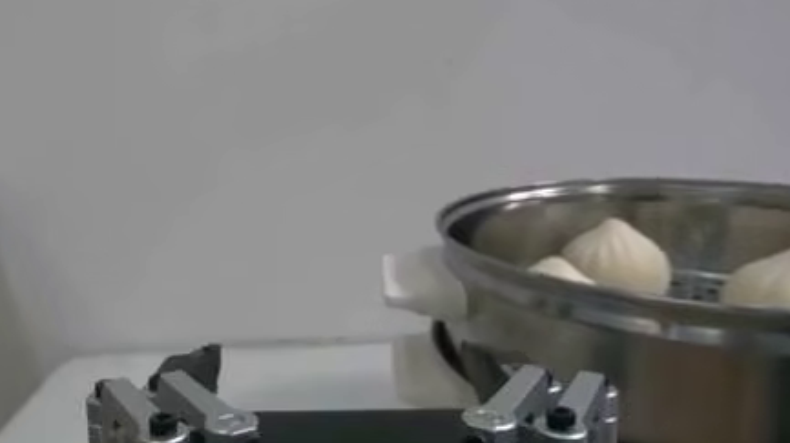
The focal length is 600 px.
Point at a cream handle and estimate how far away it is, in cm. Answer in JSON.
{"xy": [422, 288], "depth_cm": 33.9}
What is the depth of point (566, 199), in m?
0.47
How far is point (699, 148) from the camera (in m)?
0.67
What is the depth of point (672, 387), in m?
0.24
